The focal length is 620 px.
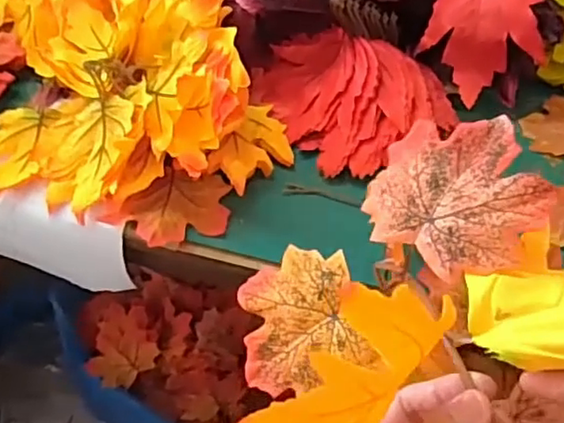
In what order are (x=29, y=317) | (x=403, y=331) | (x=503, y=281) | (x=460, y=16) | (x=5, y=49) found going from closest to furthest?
1. (x=403, y=331)
2. (x=503, y=281)
3. (x=460, y=16)
4. (x=5, y=49)
5. (x=29, y=317)

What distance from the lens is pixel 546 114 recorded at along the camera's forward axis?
46.9cm

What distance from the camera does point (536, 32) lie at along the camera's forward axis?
0.425 m

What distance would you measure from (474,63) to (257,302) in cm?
25.8

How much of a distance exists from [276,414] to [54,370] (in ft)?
3.115

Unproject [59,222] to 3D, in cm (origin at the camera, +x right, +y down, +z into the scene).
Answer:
(-16.9, 0.8, 48.3)

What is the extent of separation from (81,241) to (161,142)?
11.2cm

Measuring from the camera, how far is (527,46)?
0.431 meters

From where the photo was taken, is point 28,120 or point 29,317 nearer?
point 28,120

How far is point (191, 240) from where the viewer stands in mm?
450

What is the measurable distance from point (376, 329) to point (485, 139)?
0.386 ft

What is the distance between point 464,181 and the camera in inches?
11.09

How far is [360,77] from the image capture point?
46.0 centimetres

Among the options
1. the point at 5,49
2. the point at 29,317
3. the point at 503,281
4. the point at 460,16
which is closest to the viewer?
the point at 503,281

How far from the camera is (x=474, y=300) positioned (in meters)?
0.259

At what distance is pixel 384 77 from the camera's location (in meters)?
0.458

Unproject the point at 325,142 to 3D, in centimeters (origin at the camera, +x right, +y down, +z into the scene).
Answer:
(3.3, -5.2, 46.9)

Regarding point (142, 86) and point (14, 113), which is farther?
point (14, 113)

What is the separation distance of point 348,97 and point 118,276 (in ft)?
0.739

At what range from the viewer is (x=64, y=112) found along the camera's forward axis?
511mm

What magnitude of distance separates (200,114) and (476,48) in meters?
0.210

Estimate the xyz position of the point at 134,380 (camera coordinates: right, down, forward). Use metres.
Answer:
(-0.203, 0.233, 0.884)
